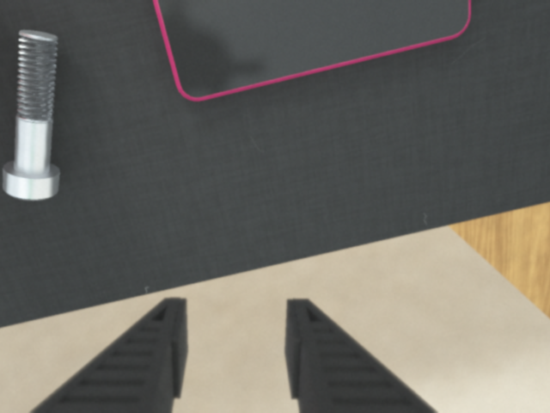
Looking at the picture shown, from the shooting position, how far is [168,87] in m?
0.233

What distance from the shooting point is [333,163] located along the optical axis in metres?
0.265

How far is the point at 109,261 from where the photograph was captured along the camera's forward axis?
0.266 metres

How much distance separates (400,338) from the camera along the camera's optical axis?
0.562 m

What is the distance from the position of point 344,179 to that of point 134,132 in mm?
114

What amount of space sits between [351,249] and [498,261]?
89.6 cm

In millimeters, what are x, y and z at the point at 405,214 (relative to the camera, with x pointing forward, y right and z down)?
(286, 74, 5)

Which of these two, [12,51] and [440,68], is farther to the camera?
[440,68]

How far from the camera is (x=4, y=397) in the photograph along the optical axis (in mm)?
569

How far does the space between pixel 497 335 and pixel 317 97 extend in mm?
416

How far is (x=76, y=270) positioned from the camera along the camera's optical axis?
26.5cm

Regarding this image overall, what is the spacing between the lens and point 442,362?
52.3 centimetres

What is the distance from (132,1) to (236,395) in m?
0.426

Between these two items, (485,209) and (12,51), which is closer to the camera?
(12,51)

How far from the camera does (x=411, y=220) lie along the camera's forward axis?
0.289 meters

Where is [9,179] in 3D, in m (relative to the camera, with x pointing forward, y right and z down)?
(0.215, -0.121, -0.012)

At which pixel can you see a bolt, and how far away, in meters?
(33, 120), 0.209 meters
